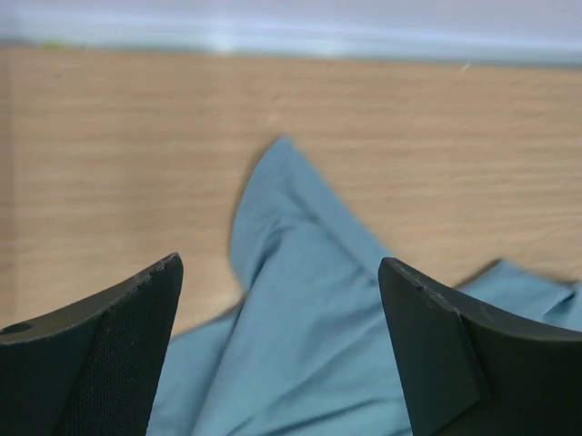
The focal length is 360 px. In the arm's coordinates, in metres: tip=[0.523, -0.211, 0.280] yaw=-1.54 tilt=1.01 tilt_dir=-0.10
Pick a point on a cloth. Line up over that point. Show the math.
Cloth: pixel (300, 362)
Going straight down, the gripper lands at: (238, 263)
Gap right in the picture ≈ 0.071 m
Gap up in the picture ≈ -0.114 m
Picture right, in the arm's axes = (cos(yaw), sin(yaw)) = (cos(-1.54), sin(-1.54)) = (0.031, -1.000)
Picture up, in the arm's axes = (-sin(yaw), cos(yaw)) = (1.000, 0.031)
Move = gap right · picture right + gap up · picture up = 0.071 · (0.031, -1.000) + (-0.114) · (1.000, 0.031) = (-0.112, -0.075) m
Goal = tip + move = (0.523, -0.211) + (-0.112, -0.075) = (0.411, -0.286) m
Length of the move = √((-0.112)² + (-0.075)²) = 0.135 m
Lined up before the move (within 0.02 m)? 0.135 ≥ 0.02, so no
